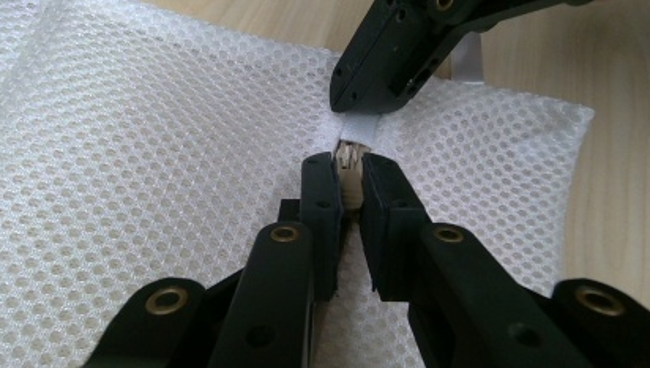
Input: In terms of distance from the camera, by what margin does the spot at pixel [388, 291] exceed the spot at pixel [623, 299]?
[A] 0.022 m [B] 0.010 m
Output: [A]
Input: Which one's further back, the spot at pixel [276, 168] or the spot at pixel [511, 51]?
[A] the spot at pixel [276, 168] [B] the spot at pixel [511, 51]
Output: [B]
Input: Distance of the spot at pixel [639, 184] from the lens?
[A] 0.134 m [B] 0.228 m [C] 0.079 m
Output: [A]
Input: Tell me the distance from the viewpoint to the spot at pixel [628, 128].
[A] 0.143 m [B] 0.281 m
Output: [A]
